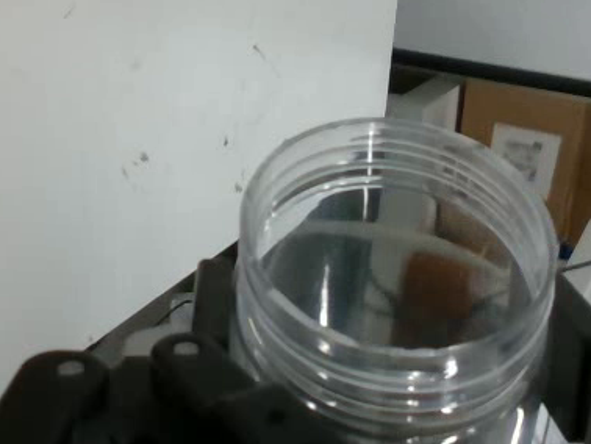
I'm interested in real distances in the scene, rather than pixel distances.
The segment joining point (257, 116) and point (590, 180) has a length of 86 centimetres.
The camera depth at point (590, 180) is 143 centimetres.
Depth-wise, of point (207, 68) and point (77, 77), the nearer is point (77, 77).
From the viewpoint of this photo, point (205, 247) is 68 centimetres away.
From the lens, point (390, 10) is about 88 centimetres away.
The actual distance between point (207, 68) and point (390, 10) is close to 32 centimetres.
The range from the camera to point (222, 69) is 64 centimetres.
